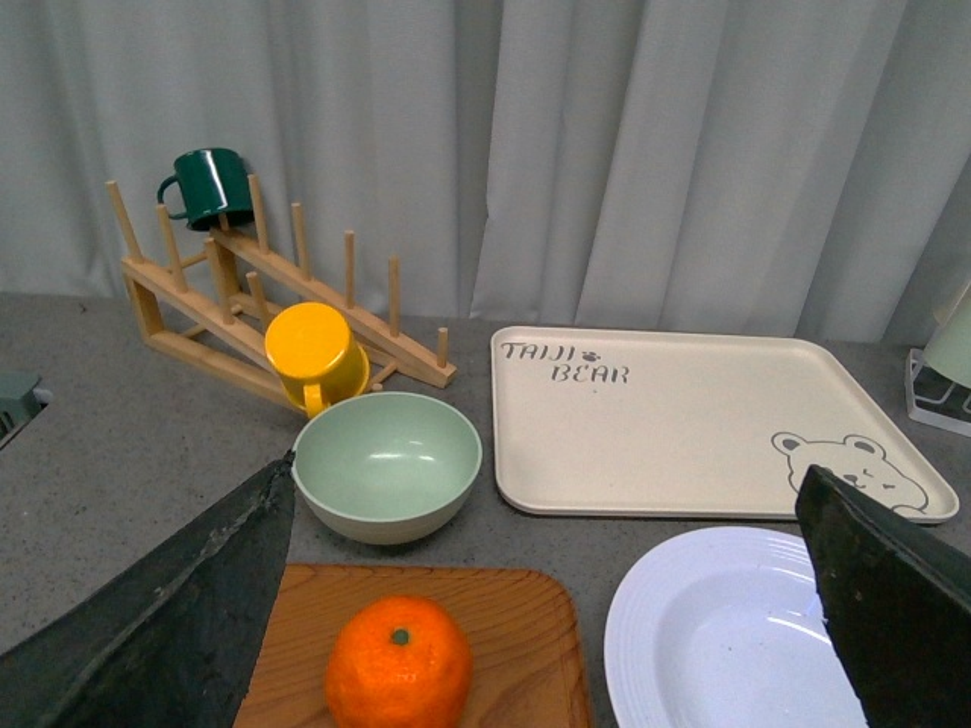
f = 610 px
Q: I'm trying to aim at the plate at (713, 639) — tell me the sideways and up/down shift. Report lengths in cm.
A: right: 13.7 / down: 27.4
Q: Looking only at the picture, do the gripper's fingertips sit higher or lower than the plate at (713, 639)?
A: higher
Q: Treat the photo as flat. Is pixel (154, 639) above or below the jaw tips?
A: below
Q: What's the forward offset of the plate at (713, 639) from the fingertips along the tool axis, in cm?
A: 17.0
